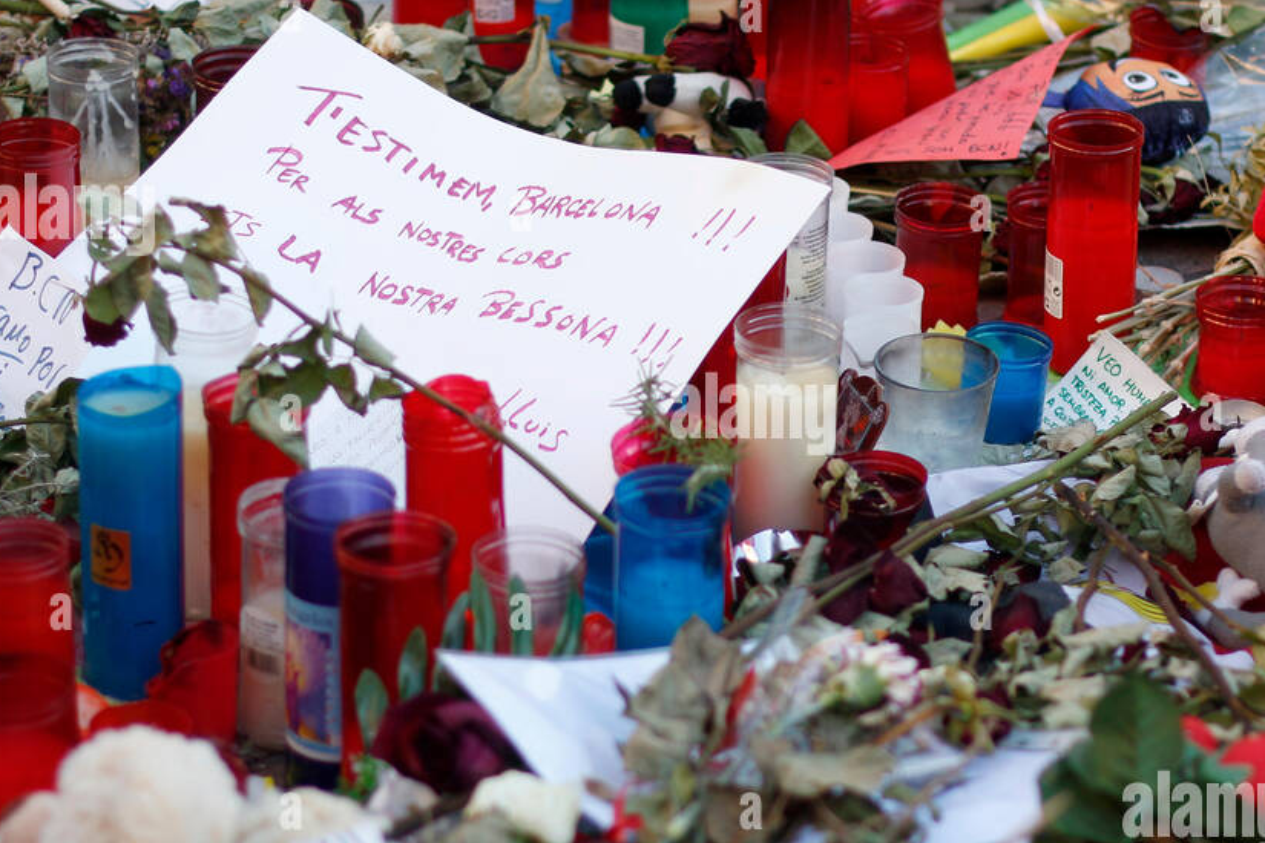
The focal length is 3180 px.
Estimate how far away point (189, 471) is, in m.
1.493
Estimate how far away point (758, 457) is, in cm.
154.5
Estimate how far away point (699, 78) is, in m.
1.916
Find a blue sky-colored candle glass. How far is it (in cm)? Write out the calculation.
Position in the image: (128, 526)
Edge pixels: (128, 696), (132, 370)
Size in the image = sqrt((132 - 128)**2 + (696 - 370)**2) = 326 px
True size ~ 15.0 cm
Distance = focal length * true size / size in the image = 3180 * 15.0 / 326 = 146.3 cm
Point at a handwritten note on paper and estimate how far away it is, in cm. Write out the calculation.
Position in the image: (480, 246)
Edge pixels: (187, 132), (713, 336)
Size in the image = sqrt((713 - 187)**2 + (336 - 132)**2) = 564 px
True size ~ 29.4 cm
Distance = focal length * true size / size in the image = 3180 * 29.4 / 564 = 165.8 cm
